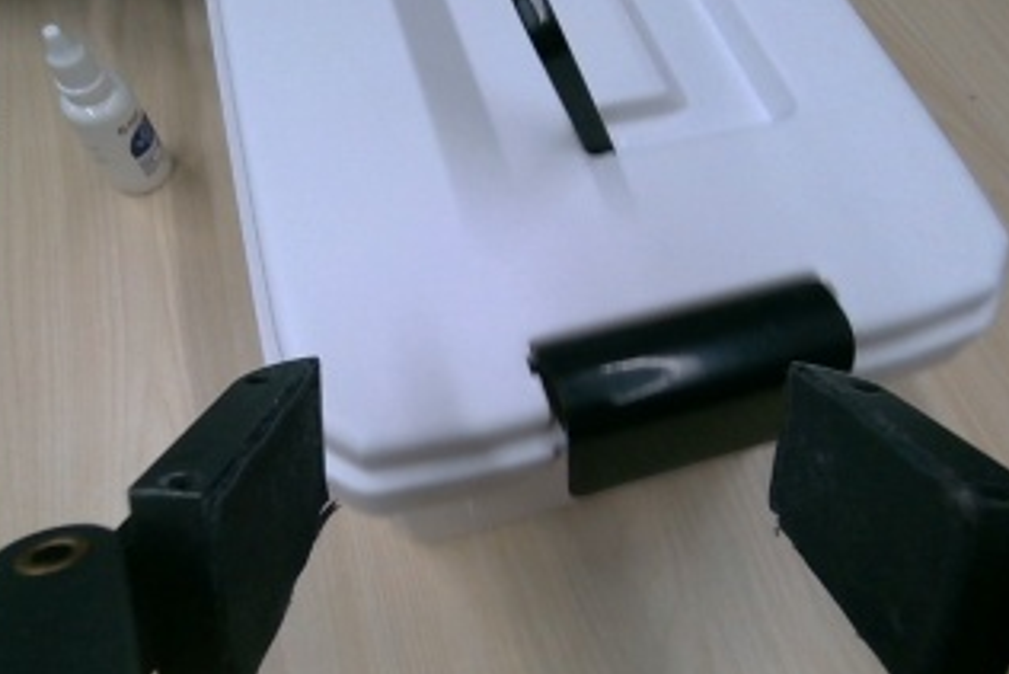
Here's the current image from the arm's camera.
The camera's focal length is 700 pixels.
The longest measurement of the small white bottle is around 3.2 inches.
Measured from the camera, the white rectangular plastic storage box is 6.3 inches away.
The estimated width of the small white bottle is 1.0 inches.
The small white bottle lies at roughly 11.4 inches from the camera.
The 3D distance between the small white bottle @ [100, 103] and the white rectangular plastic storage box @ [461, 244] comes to 8.5 inches.
